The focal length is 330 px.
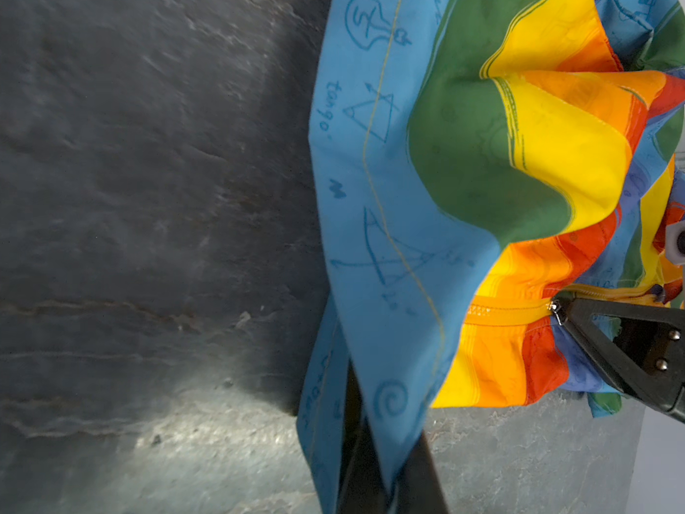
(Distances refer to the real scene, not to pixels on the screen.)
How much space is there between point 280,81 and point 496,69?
0.372ft

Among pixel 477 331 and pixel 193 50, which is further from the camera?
pixel 477 331

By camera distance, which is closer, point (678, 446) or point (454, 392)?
point (454, 392)

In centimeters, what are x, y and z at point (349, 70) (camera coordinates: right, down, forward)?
(0.3, -6.8, 12.7)

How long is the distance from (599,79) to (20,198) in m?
0.246

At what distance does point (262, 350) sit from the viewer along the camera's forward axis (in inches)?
5.17

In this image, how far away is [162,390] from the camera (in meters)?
0.115

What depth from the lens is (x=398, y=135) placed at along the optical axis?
0.463 ft

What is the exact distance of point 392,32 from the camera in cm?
12.8

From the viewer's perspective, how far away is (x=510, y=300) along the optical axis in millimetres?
198

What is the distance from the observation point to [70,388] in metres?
0.102

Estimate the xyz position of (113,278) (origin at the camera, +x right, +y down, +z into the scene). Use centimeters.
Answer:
(-6.4, 0.5, 10.4)

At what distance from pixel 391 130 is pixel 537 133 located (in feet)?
0.235

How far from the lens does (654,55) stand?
0.720 ft

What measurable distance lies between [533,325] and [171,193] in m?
0.222

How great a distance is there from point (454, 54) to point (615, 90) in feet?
0.316

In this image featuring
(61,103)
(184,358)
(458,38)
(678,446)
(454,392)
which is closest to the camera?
(61,103)

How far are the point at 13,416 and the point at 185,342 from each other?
0.130 ft

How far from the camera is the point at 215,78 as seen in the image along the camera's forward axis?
0.365 feet

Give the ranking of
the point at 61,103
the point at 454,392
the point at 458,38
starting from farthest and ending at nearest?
the point at 454,392 → the point at 458,38 → the point at 61,103

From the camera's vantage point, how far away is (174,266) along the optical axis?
0.368 ft

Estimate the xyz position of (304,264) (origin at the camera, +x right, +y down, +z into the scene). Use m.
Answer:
(-0.014, 0.003, 0.136)
